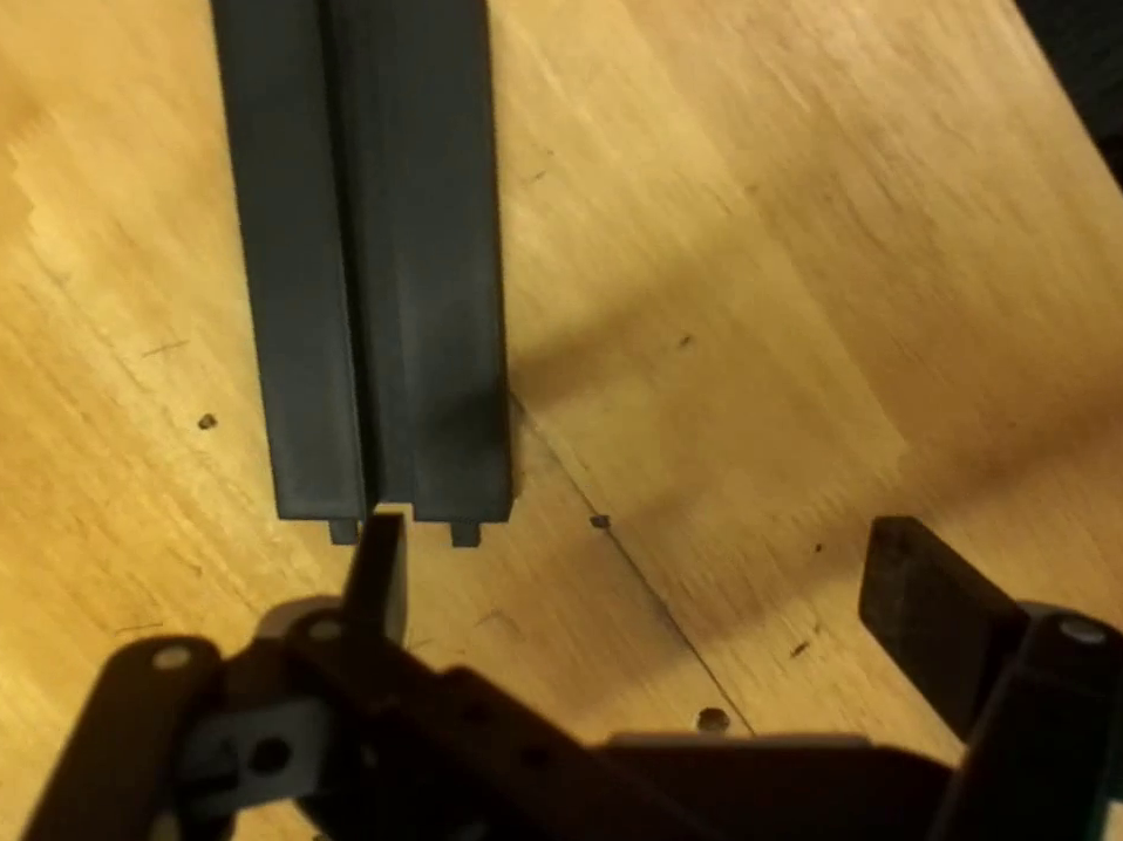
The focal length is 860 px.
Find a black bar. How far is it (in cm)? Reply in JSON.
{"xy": [379, 257], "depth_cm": 21.1}
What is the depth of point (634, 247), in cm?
21.2
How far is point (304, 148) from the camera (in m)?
0.201
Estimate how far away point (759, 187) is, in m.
0.204
